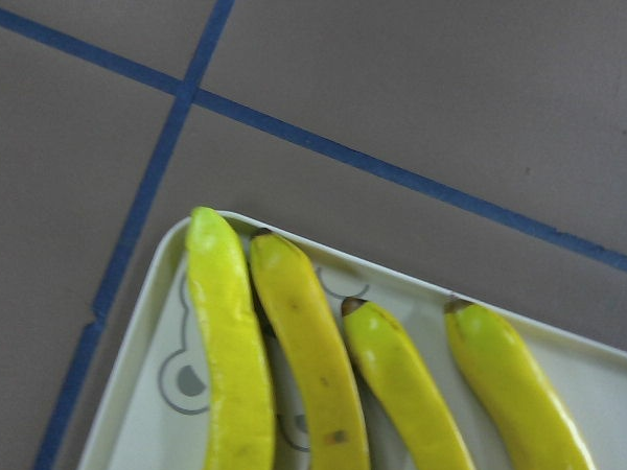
1. What distance separates the spot at pixel (331, 338) from the camera? I need it in cm. No need to be exact.
24 cm
2. Which has more distance from the camera: the spot at pixel (368, 243) or the spot at pixel (327, 373)?
the spot at pixel (368, 243)
3. In three-dimensional space, how far apart are the spot at pixel (363, 15) and the spot at pixel (331, 338)? I need it in cm. No need to be exact.
19 cm
4. What is the true 3D distance from the spot at pixel (469, 382) to the spot at pixel (264, 126)? I need it in cm. No need to be exact.
18 cm
5. How far does the spot at pixel (469, 382) lie from the point of view of this shot? I need it in cm. No need to be exact.
26 cm
6. Which sits in front relative to the camera, the spot at pixel (363, 15) or the spot at pixel (55, 429)?
the spot at pixel (55, 429)
